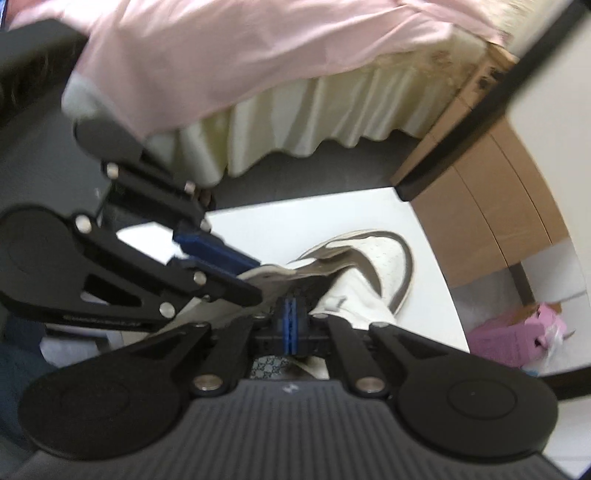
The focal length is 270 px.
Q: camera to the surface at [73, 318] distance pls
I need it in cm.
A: 7.7 centimeters.
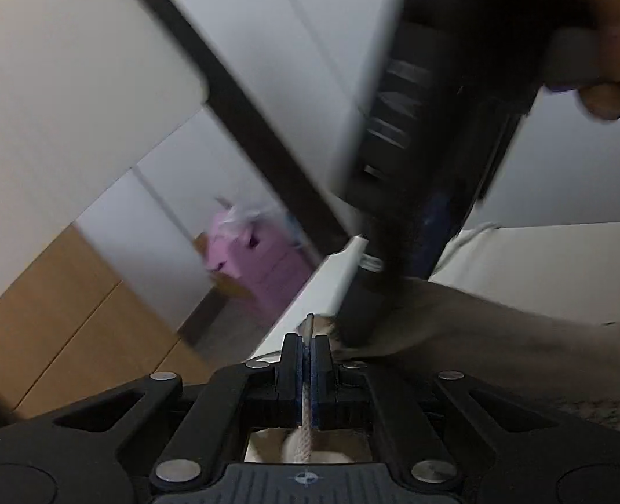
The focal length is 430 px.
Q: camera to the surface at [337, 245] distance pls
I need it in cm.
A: 42.0 centimeters.
